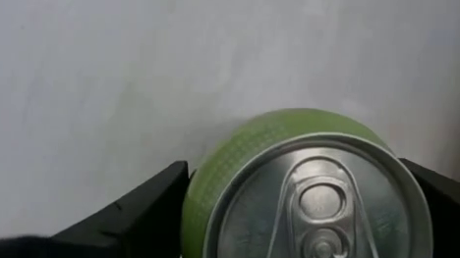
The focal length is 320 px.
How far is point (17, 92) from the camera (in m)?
0.20
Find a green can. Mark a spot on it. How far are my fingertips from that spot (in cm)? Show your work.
Where the fingertips would meet: at (290, 181), depth ≈ 10.9 cm
Green can: at (307, 232), depth ≈ 7.2 cm
Forward = object depth - fingertip depth = 7.2 - 10.9 = -3.7 cm
Right of the fingertips ≈ 0.0 cm
Down from the fingertips ≈ 0.5 cm
Distance = sqrt(forward^2 + right^2 + down^2) = sqrt((-3.7)^2 + 0.0^2 + 0.5^2) = 3.7 cm
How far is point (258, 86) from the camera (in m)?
0.23
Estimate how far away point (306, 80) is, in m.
0.23
